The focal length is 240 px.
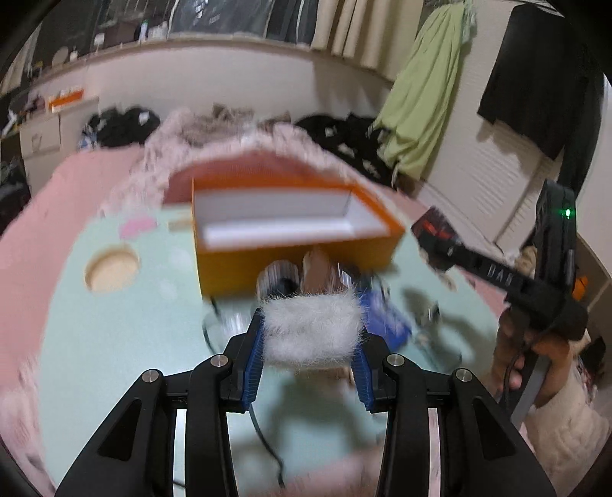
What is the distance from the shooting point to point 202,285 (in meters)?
0.197

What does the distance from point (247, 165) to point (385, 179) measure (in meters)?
0.923

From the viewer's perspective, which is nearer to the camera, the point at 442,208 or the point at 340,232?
the point at 340,232

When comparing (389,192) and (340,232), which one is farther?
(389,192)

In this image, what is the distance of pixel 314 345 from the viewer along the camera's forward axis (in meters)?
0.094

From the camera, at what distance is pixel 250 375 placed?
0.232 feet

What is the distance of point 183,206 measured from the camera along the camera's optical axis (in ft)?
1.039

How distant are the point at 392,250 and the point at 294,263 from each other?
0.435 feet

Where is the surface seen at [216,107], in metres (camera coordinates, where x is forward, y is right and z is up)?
(0.981, -0.451, 0.778)

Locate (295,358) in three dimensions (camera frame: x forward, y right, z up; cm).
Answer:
(9.4, -0.3, -4.4)

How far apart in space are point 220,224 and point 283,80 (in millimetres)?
1207

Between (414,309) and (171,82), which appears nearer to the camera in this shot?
(414,309)

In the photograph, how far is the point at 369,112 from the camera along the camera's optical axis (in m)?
1.276

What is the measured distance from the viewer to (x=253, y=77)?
98.9 centimetres

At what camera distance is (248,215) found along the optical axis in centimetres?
29.6

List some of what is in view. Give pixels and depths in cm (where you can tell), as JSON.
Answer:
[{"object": "white furry band", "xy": [314, 328]}, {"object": "open orange box", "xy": [290, 237]}, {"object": "pale green table", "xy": [115, 343], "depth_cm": 14.5}]

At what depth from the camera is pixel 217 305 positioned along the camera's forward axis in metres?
0.208

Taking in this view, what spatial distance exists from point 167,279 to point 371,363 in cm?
21.5
